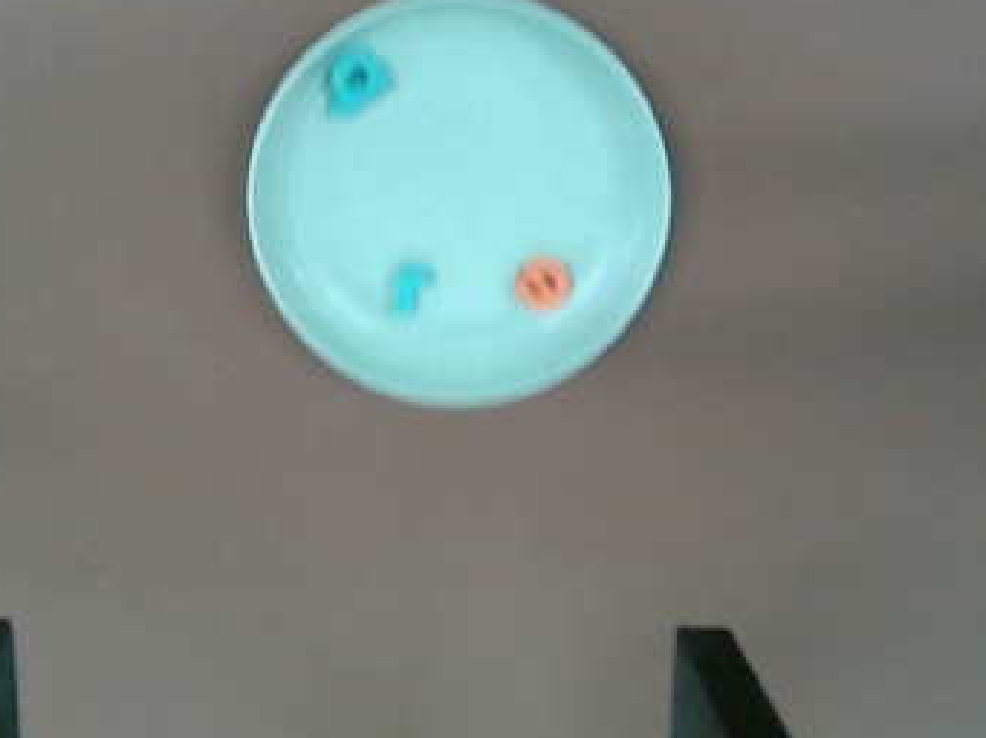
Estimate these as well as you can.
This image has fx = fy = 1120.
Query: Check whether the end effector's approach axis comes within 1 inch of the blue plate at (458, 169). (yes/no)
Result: No
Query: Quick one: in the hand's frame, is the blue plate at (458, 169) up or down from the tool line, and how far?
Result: 5.2 cm up
